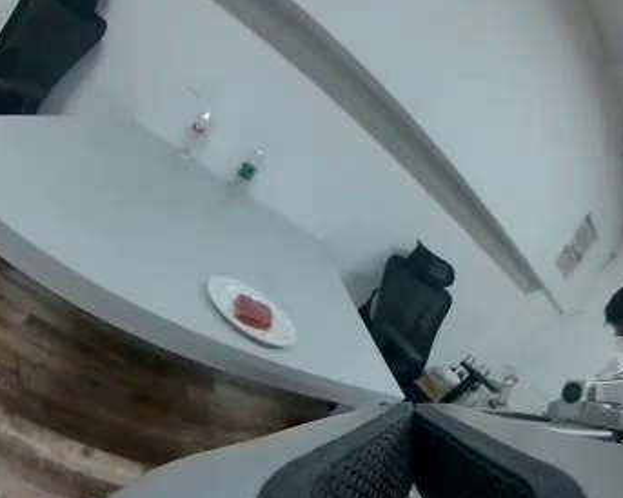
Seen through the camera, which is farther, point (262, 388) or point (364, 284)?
point (364, 284)

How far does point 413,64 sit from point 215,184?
0.954 meters

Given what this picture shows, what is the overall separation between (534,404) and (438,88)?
2.767 meters

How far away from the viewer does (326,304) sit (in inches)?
28.15

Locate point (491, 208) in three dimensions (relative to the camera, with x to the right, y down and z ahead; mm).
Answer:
(1004, -258, 1336)

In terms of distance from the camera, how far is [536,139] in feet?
4.008

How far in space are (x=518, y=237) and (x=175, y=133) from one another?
1.972m

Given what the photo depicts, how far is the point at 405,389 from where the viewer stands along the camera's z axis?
1.227 metres

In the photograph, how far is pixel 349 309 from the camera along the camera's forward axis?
2.572ft

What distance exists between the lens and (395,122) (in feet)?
4.130

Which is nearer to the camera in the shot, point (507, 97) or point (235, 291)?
point (235, 291)

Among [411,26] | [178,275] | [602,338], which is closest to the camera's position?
[178,275]

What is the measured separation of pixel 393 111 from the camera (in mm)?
1224

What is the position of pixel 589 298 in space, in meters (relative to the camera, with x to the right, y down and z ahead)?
(2.676, 0.464, 1.760)

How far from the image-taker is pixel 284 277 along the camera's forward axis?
2.344 ft

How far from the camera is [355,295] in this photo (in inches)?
61.89

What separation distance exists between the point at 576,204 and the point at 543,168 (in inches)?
22.93

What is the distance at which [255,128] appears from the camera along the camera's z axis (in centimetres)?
120.2

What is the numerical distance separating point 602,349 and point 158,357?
3247mm

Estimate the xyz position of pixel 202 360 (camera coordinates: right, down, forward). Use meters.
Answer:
(-0.166, 0.158, 0.396)

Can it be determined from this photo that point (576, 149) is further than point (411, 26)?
Yes

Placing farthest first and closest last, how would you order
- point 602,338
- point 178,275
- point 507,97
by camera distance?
point 602,338 > point 507,97 > point 178,275

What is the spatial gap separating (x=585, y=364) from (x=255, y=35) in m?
3.336
